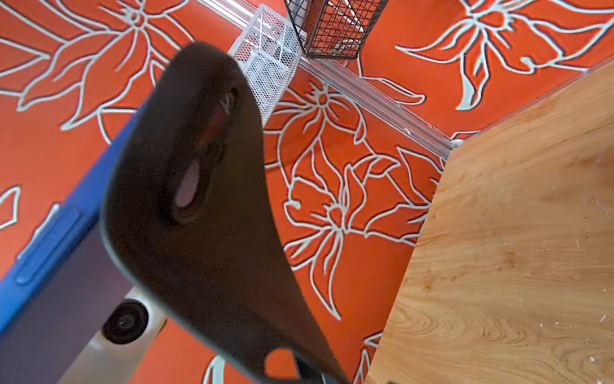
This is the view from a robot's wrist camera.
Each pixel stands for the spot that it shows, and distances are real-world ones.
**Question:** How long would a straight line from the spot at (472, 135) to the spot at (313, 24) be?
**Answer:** 36.9 cm

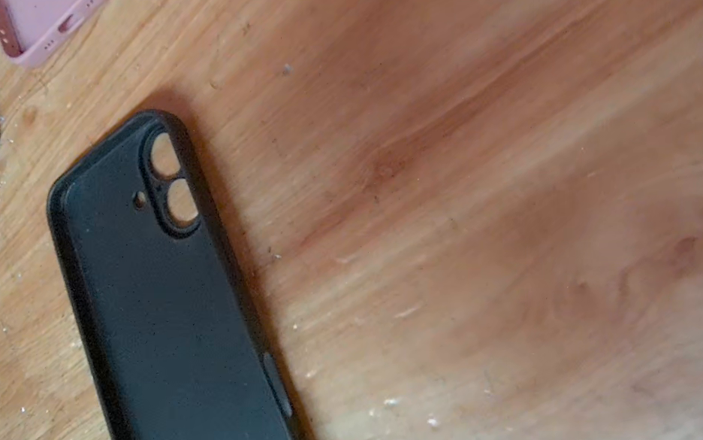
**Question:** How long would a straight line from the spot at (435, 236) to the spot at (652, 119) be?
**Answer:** 5.5 cm

